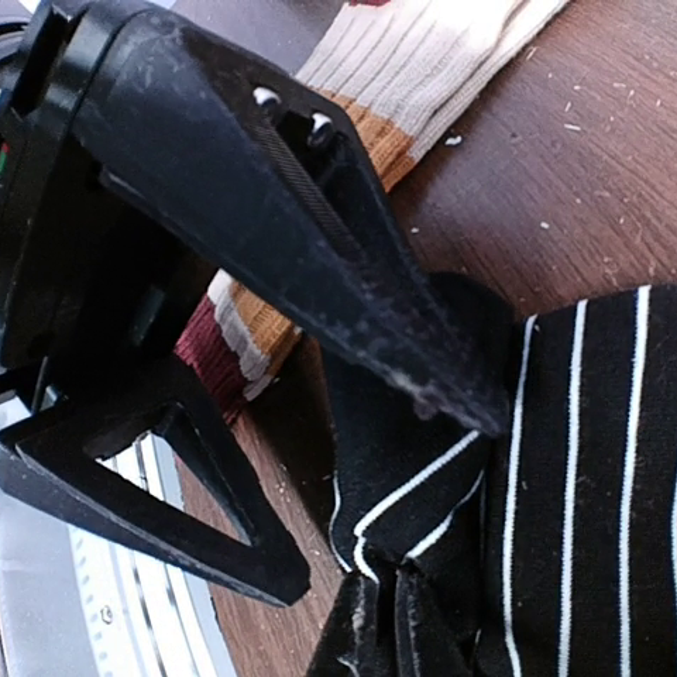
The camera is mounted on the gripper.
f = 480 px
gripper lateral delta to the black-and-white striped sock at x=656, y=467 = right 4.5 cm
